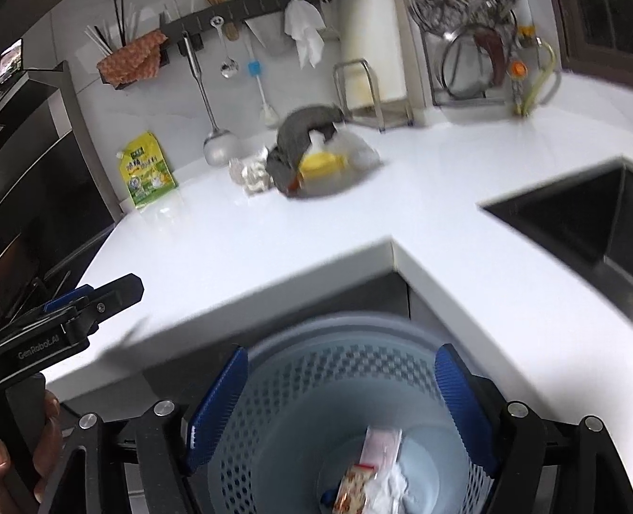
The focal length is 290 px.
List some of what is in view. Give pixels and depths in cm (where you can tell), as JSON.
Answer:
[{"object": "snack wrapper", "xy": [352, 497], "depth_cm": 29.3}, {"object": "bin", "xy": [340, 383], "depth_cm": 31.9}, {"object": "pink packet", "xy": [383, 445], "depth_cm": 35.9}, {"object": "clear plastic container", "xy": [335, 161]}]

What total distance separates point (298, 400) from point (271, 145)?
62.8 cm

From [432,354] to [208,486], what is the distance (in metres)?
0.233

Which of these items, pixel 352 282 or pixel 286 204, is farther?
pixel 286 204

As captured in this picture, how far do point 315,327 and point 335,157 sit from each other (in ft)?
0.778

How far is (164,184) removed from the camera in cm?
67.3

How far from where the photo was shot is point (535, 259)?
0.176 meters

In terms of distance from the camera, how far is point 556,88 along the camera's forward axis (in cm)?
41.7

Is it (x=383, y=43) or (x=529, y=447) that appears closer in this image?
(x=529, y=447)

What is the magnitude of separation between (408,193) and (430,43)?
1.351 ft

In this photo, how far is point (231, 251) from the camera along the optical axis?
306 millimetres

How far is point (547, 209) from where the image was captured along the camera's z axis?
22.1 cm

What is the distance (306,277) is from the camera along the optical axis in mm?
247

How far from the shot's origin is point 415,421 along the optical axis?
31.2cm

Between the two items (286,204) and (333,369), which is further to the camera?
(286,204)

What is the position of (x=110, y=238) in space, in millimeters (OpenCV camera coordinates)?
(-479, -52, 551)

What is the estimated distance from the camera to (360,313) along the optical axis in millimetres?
268

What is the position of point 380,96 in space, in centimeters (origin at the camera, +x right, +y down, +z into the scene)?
(12.2, -32.7, 51.3)
